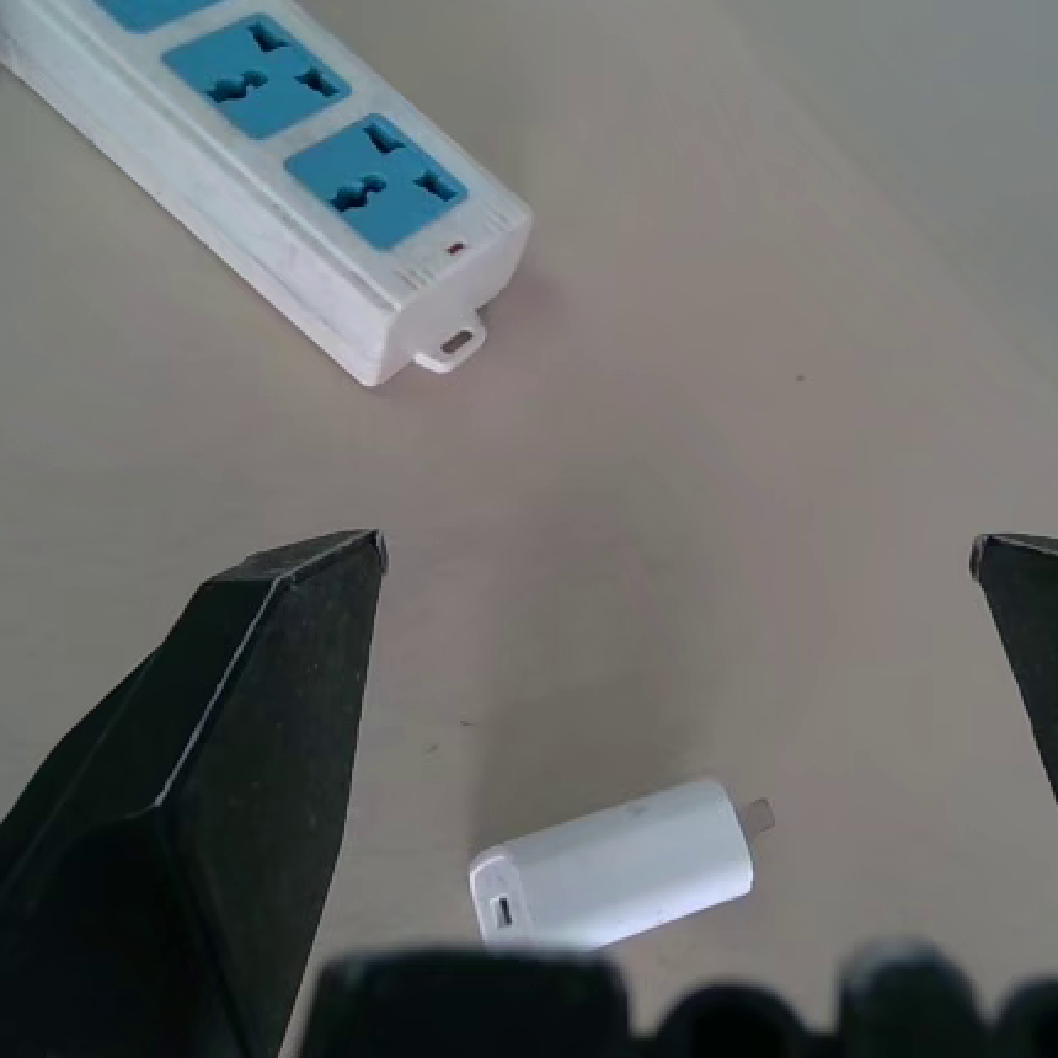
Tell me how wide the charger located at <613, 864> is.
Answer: 2.2 cm
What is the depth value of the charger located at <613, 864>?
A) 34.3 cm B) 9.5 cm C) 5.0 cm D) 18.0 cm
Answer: D)
